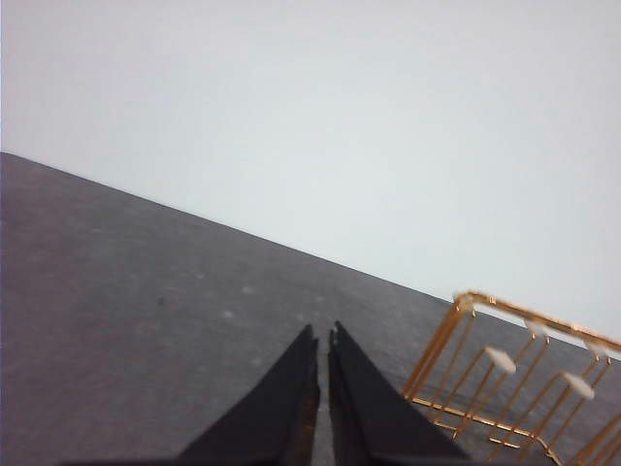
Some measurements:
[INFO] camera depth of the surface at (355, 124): 71 centimetres
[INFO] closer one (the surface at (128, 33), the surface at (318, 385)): The surface at (318, 385)
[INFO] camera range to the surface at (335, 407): 11 centimetres
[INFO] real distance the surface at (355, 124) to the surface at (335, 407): 64 centimetres
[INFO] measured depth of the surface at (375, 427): 8 centimetres
